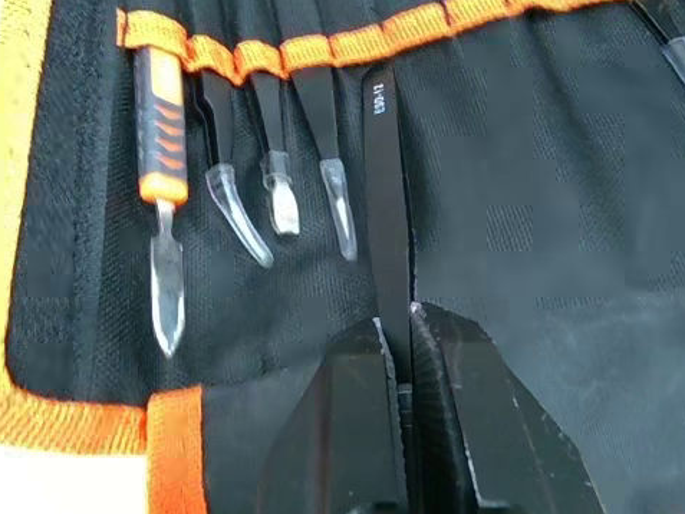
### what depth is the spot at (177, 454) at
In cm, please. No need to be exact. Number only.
10

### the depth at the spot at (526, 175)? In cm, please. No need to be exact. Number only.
13

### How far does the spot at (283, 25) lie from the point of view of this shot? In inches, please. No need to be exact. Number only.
6

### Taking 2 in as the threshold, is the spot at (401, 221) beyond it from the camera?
Yes.

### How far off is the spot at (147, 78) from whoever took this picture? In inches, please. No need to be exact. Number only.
5

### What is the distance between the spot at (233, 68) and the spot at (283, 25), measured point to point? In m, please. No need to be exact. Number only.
0.02

